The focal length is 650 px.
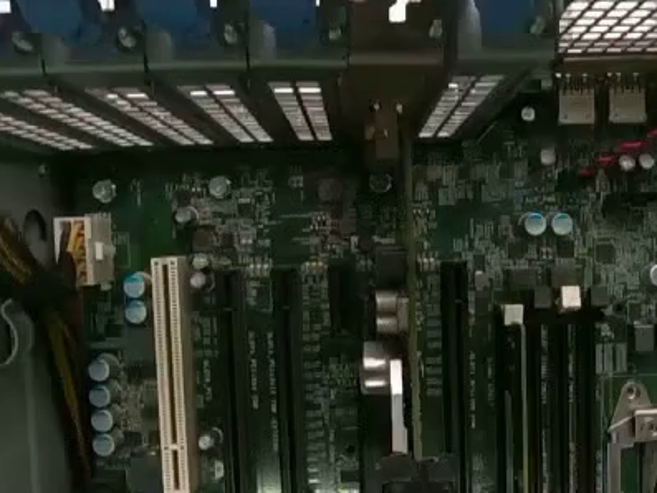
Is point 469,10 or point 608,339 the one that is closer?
point 469,10

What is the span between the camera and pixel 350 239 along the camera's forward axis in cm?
24.1

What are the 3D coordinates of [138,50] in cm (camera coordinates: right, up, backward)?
(-3.7, 3.9, -13.4)

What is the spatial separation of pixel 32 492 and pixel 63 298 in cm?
7.2

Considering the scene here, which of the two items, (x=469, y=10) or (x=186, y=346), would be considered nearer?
(x=469, y=10)

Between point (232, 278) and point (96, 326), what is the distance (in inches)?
2.11

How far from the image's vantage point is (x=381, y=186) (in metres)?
0.24

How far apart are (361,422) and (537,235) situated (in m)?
0.10

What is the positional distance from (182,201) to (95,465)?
0.10 m

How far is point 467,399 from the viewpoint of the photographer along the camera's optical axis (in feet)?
0.78

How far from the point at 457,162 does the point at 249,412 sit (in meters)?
0.12

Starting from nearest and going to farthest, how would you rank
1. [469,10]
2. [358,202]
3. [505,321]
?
1. [469,10]
2. [505,321]
3. [358,202]

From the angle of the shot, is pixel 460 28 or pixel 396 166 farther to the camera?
pixel 396 166

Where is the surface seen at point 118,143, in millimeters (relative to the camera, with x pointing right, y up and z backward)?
(-69, 34, -223)

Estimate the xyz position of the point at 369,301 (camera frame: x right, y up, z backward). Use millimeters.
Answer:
(15, -21, -240)

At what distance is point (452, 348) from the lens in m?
0.24

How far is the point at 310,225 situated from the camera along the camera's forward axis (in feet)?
0.79

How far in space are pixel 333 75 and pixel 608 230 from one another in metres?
0.14

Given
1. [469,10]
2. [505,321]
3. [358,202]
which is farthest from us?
[358,202]

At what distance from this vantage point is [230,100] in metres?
0.16

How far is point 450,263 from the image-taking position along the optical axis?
235 millimetres

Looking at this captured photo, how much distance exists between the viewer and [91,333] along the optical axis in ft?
0.80

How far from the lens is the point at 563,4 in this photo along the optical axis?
13.2 cm
